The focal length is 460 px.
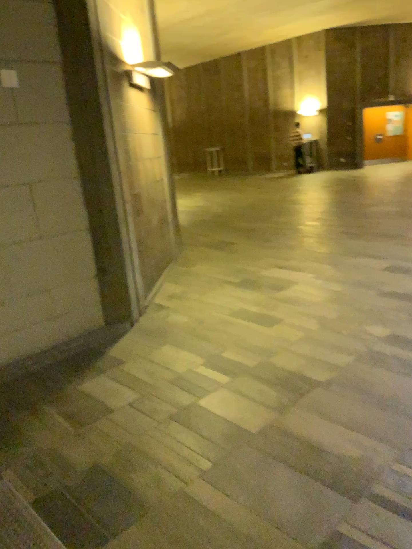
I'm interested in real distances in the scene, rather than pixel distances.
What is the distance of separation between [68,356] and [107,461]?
4.33 ft

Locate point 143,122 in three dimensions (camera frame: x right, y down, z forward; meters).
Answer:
(-0.59, -1.40, 4.40)

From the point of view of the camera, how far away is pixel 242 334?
3.51 meters

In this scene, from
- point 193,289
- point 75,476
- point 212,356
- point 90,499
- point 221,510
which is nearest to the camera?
point 221,510

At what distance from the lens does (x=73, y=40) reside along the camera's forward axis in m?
3.25

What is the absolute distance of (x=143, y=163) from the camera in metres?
4.42

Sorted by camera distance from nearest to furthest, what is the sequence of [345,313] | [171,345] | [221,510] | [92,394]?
[221,510] → [92,394] → [171,345] → [345,313]

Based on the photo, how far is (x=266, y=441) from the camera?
2.24 metres

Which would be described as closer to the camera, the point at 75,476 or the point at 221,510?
the point at 221,510

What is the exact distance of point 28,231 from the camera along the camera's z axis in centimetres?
327

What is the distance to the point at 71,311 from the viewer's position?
359 cm

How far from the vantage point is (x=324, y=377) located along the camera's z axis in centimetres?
278

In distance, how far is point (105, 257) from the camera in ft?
12.1

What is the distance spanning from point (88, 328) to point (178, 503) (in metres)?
2.06

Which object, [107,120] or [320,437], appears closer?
[320,437]

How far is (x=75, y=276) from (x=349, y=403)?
220 cm

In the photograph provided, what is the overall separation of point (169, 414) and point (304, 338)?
1.25m

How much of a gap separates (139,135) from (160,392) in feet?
8.14

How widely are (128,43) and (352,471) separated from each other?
356 cm

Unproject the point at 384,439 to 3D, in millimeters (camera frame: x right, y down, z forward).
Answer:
(851, 814, 2184)

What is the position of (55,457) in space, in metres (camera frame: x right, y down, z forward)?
(-0.74, 0.93, 2.27)

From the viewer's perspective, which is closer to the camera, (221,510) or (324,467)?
(221,510)

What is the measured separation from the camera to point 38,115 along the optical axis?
3.20 m
